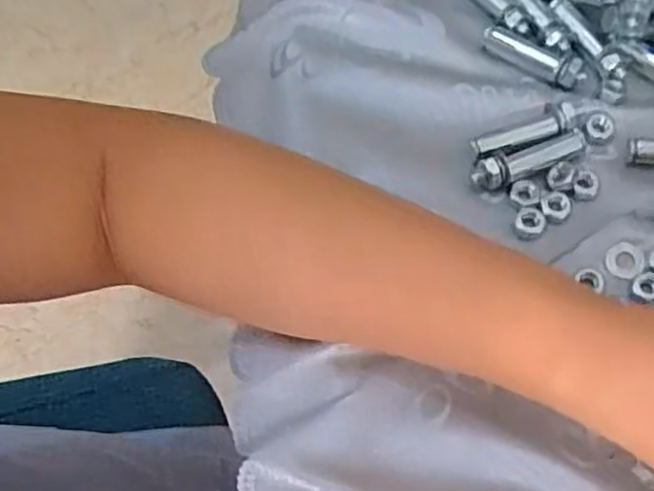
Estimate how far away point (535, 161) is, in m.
0.320
